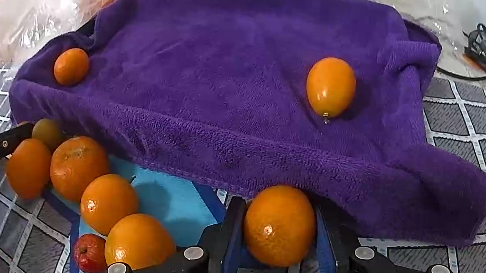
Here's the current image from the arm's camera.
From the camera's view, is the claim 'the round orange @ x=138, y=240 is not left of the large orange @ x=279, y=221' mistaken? Yes
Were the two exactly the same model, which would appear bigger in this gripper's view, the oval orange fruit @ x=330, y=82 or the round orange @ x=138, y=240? The round orange
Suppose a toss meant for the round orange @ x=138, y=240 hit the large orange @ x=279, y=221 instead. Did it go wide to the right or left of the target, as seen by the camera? Right
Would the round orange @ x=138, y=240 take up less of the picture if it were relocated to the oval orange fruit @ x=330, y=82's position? Yes
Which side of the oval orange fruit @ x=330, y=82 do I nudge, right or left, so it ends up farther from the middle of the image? Left
